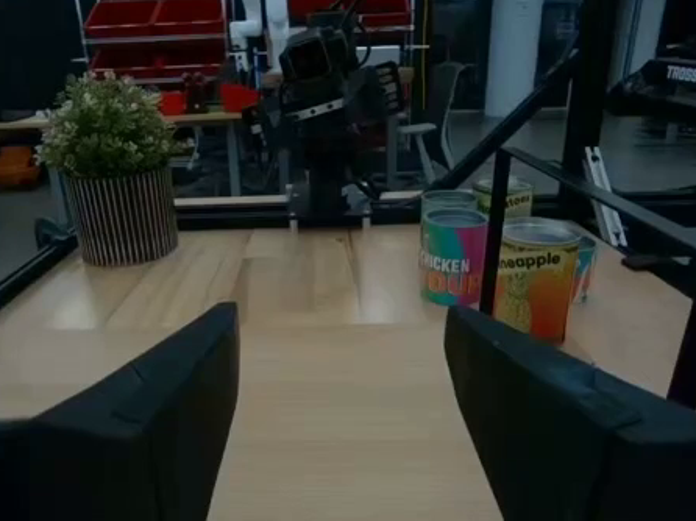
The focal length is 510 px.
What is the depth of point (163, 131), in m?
0.64
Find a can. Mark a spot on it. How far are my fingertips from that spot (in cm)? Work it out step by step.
Where the fingertips would meet: at (354, 333), depth ≈ 11.0 cm
Can: at (539, 258), depth ≈ 40.2 cm
Forward = object depth − fingertip depth = 40.2 − 11.0 = 29.2 cm
Right of the fingertips ≈ 17.4 cm
Down from the fingertips ≈ -0.8 cm
Straight-line distance = √(forward² + right² + down²) = √(29.2² + 17.4² + (-0.8)²) = 34.0 cm
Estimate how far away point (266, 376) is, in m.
0.41
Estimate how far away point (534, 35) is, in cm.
384.2
